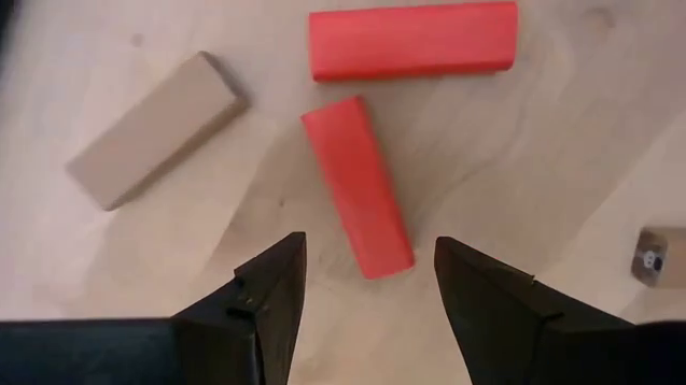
Judging from the image, how far is the red block seen at (359, 187) from the tan block seen at (154, 127), in cm?
Answer: Around 8.4 cm
Judging from the image, how far is the spot at pixel (293, 137) from the spot at pixel (5, 195), in cm?
Answer: Around 13.5 cm
Judging from the image, how far is the spot at pixel (94, 91) from the spot at pixel (362, 77), in cm?
Answer: Around 11.3 cm
